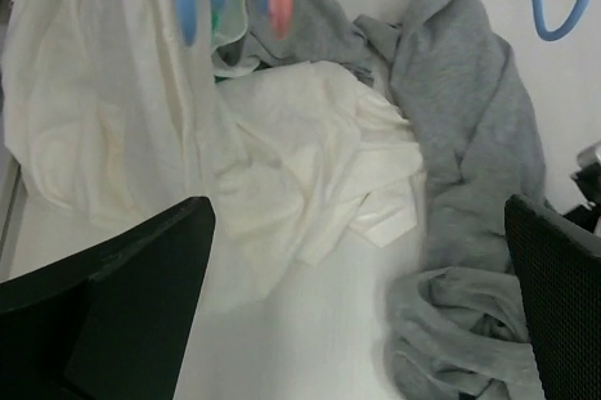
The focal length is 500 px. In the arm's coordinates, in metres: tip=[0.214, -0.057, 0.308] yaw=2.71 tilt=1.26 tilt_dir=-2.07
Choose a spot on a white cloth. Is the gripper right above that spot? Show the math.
White cloth: at (77, 46)
Spot straight below the gripper: (296, 295)
Gap right in the picture ~ -0.181 m
Gap up in the picture ~ 0.175 m
Picture right, in the arm's axes = (cos(yaw), sin(yaw)) = (cos(2.71), sin(2.71)) = (-0.908, 0.418)
Picture up, in the arm's axes = (-sin(yaw), cos(yaw)) = (-0.418, -0.908)
Move = gap right * picture right + gap up * picture up = -0.181 * (-0.908, 0.418) + 0.175 * (-0.418, -0.908) = (0.091, -0.235) m
Target = tip + move = (0.214, -0.057) + (0.091, -0.235) = (0.305, -0.292) m
Distance to move = sqrt(0.091**2 + (-0.235)**2) = 0.252 m
Lined up (within 0.02 m)? 0.252 >= 0.02, so no
